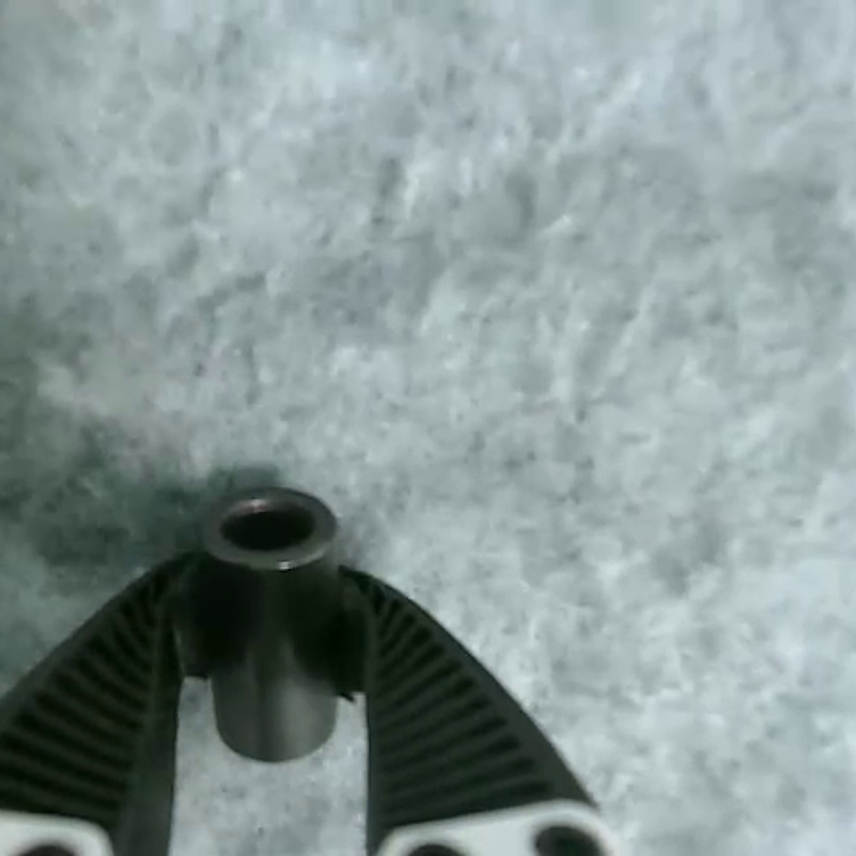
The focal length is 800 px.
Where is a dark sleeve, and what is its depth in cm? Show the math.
Pixel: (268, 653)
Edges: (230, 503), (308, 752)
Apparent span = √((308 - 230)² + (752 - 503)²) = 261 px
Physical span ≈ 3.8 cm
Distance = focal length × physical span / apparent span = 800 × 3.8 / 261 = 11.6 cm
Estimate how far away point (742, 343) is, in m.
0.114
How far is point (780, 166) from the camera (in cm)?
11.3
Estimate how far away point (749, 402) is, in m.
0.115
